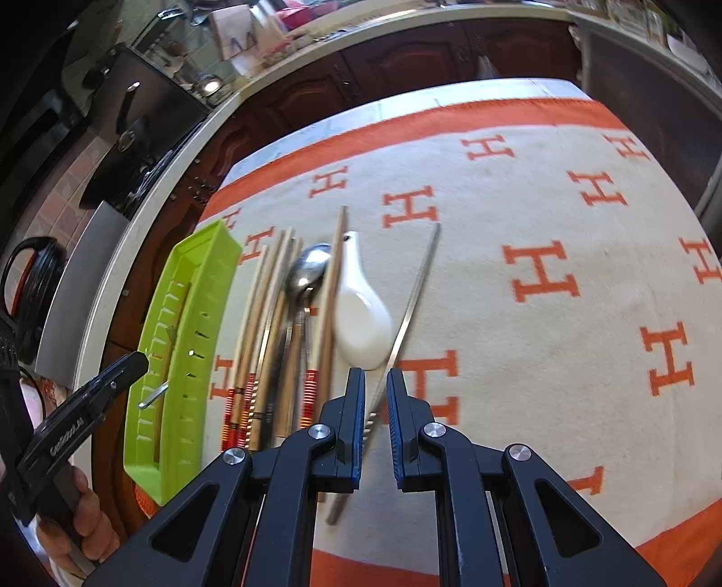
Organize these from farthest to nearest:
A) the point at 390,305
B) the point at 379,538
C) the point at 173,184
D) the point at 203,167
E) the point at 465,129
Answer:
1. the point at 203,167
2. the point at 173,184
3. the point at 465,129
4. the point at 390,305
5. the point at 379,538

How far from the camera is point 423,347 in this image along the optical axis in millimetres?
173

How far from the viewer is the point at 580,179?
0.174 m

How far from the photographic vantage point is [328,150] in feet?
1.083

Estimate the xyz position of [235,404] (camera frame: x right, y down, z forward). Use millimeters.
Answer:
(-117, 80, 204)

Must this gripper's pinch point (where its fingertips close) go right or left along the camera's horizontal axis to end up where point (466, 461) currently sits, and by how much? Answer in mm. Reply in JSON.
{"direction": "right", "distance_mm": 24}

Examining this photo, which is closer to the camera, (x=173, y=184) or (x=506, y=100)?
(x=506, y=100)

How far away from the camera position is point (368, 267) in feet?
0.708

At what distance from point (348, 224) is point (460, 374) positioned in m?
0.166

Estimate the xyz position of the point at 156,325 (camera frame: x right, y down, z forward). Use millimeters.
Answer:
(-273, 20, 270)

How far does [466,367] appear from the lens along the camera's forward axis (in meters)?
0.157

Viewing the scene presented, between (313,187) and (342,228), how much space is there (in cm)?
10.0

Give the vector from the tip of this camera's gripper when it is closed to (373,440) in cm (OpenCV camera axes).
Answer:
(-0.1, 4.4, 2.9)

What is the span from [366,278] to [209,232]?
0.716 feet

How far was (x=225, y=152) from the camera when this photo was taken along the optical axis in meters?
0.617

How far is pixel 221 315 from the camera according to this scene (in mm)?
263

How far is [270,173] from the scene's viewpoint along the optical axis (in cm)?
37.0

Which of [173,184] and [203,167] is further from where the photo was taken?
[203,167]

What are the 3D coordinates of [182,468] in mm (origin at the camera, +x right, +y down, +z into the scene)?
(-173, 143, 175)

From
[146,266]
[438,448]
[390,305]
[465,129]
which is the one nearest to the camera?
[438,448]

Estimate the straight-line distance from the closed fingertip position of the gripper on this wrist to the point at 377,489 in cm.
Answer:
7.4

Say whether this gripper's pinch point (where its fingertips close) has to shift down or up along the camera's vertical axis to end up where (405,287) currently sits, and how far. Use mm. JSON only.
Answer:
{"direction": "up", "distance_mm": 53}

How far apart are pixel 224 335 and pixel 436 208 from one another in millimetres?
234

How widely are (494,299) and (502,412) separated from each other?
0.235 feet

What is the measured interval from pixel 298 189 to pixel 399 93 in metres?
0.663

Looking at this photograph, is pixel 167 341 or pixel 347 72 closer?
pixel 167 341

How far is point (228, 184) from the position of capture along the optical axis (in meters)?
0.424
